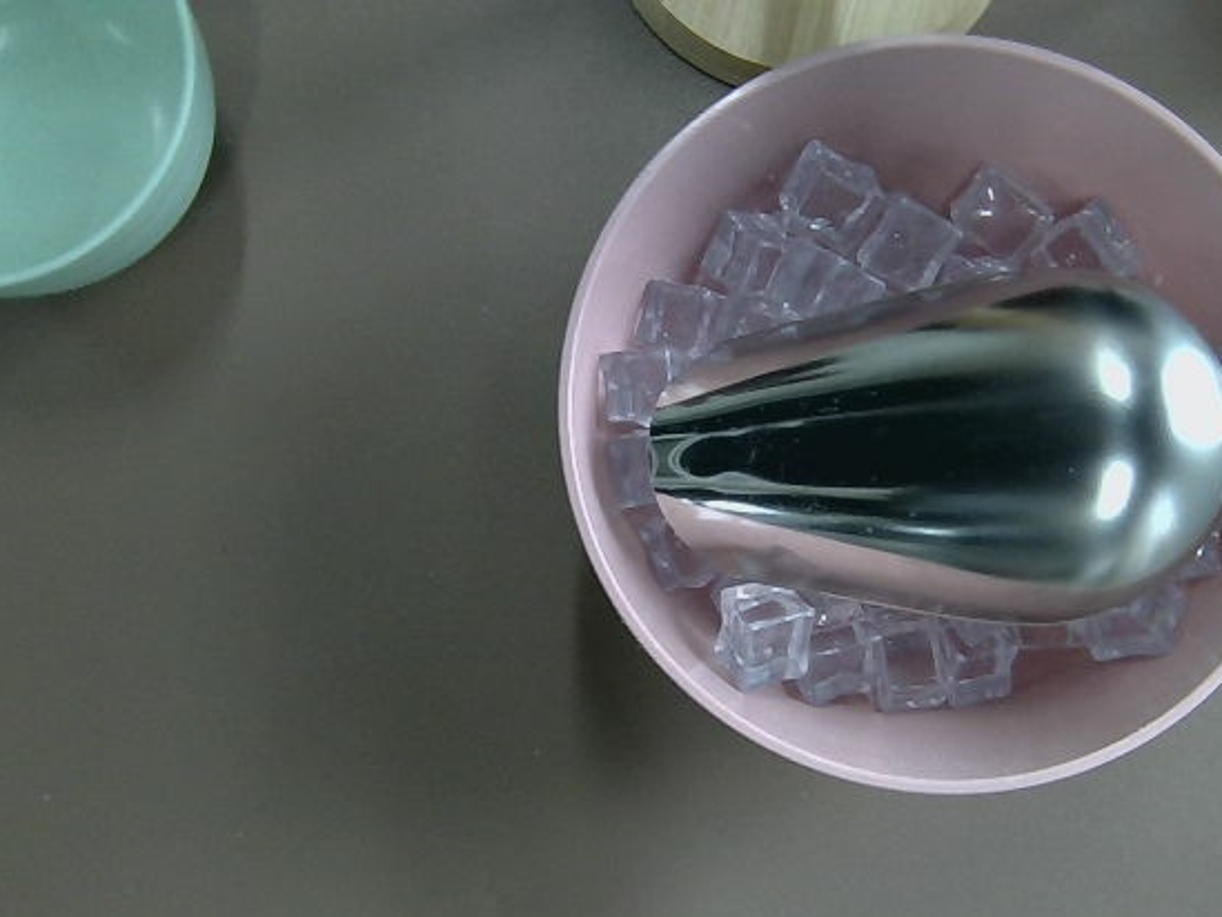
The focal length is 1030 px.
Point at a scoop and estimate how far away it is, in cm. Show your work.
Pixel: (989, 450)
Edge pixels: (1022, 281), (1054, 620)
Size in pixels = √((1054 - 1022)² + (620 - 281)²) = 341 px
Physical size ≈ 8.9 cm
Distance = focal length × physical size / size in pixels = 1030 × 8.9 / 341 = 26.9 cm
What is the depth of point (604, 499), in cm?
28.1
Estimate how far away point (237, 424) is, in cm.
36.3
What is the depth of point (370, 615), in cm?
35.9
